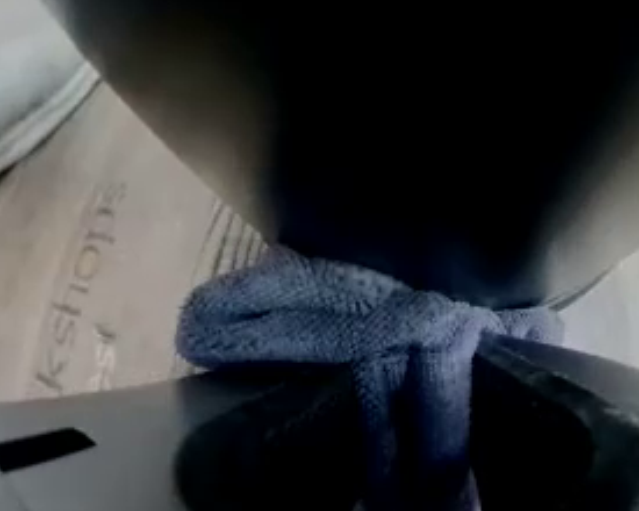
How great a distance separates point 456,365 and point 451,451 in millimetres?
30

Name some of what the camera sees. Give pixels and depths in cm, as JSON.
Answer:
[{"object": "cloth", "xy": [310, 312], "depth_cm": 9.5}]

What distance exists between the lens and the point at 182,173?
0.21 m

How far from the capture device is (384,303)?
0.315 feet

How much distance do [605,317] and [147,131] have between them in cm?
28.7

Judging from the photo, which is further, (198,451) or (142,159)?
(142,159)

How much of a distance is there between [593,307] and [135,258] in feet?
0.75

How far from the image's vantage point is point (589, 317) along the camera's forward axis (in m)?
0.12

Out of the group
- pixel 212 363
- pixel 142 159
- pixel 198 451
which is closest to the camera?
pixel 198 451

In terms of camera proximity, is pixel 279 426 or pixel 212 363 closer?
pixel 279 426

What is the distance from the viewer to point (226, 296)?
0.10 meters

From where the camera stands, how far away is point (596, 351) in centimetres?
12.0

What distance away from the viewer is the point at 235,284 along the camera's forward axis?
0.10 meters

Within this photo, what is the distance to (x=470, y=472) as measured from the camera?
0.10 m

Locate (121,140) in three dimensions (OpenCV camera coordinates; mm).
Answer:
(-142, -72, 237)

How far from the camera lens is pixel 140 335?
0.18 metres

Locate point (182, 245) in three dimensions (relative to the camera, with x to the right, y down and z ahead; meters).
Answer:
(-0.073, -0.004, 0.194)
